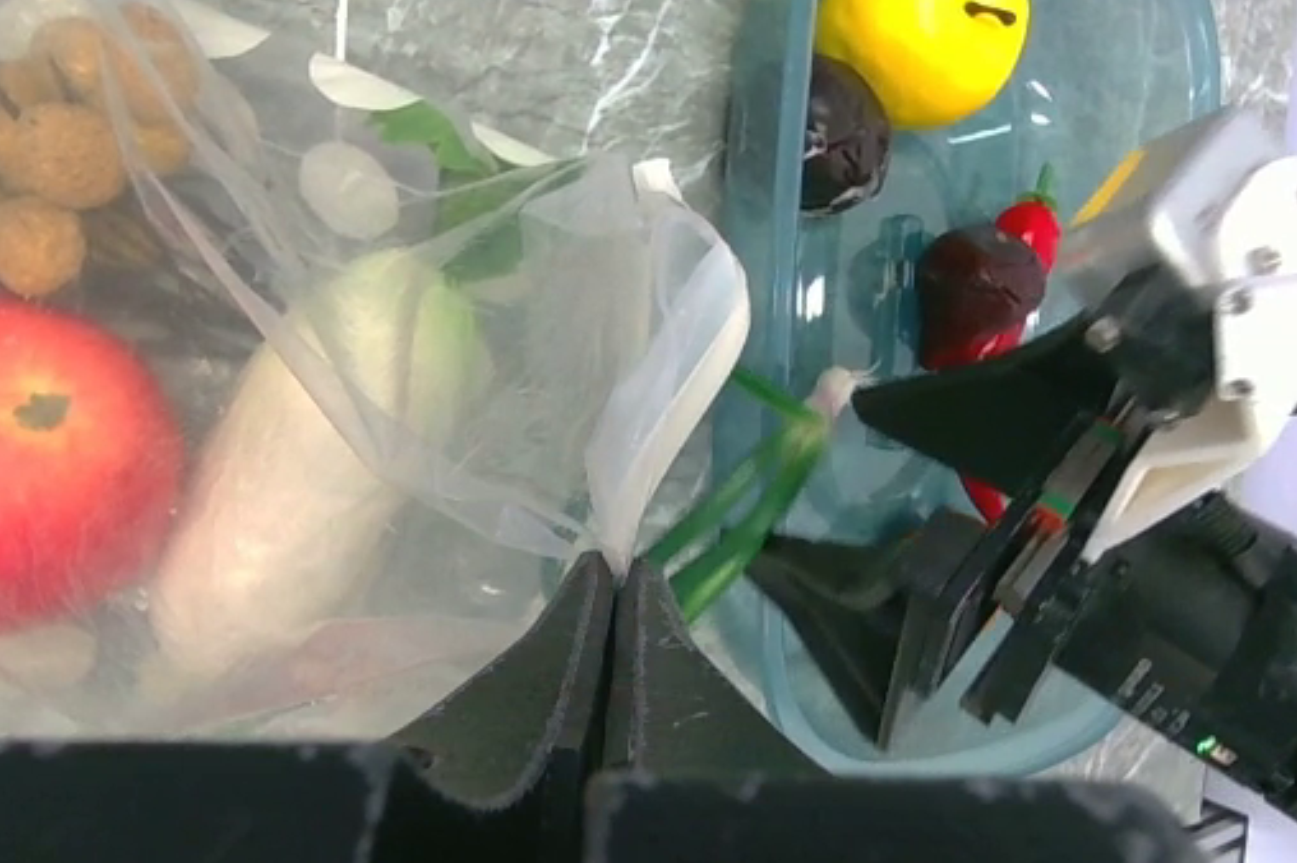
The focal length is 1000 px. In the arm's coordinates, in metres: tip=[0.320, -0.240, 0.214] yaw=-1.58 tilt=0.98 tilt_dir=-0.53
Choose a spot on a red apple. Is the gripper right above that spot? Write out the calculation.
Red apple: at (14, 432)
Going straight down, the gripper lands at: (331, 493)
Gap right in the picture ≈ -0.069 m
Gap up in the picture ≈ 0.017 m
Picture right, in the arm's axes = (cos(yaw), sin(yaw)) = (cos(-1.58), sin(-1.58)) = (-0.009, -1.000)
Picture up, in the arm's axes = (-sin(yaw), cos(yaw)) = (1.000, -0.009)
Move = gap right × picture right + gap up × picture up = -0.069 × (-0.009, -1.000) + 0.017 × (1.000, -0.009) = (0.018, 0.069) m
Target = tip + move = (0.320, -0.240) + (0.018, 0.069) = (0.338, -0.171) m
Length of the move = √(0.018² + 0.069²) = 0.071 m
Lined up (within 0.02 m)? 0.071 ≥ 0.02, so no
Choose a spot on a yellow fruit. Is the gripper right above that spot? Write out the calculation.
Yellow fruit: at (928, 11)
Going straight down, the gripper lands at: (331, 493)
Gap right in the picture ≈ 0.211 m
Gap up in the picture ≈ 0.164 m
Picture right, in the arm's axes = (cos(yaw), sin(yaw)) = (cos(-1.58), sin(-1.58)) = (-0.009, -1.000)
Picture up, in the arm's axes = (-sin(yaw), cos(yaw)) = (1.000, -0.009)
Move = gap right × picture right + gap up × picture up = 0.211 × (-0.009, -1.000) + 0.164 × (1.000, -0.009) = (0.162, -0.212) m
Target = tip + move = (0.320, -0.240) + (0.162, -0.212) = (0.482, -0.452) m
Length of the move = √(0.162² + (-0.212)²) = 0.267 m
Lined up (within 0.02 m)? 0.267 ≥ 0.02, so no
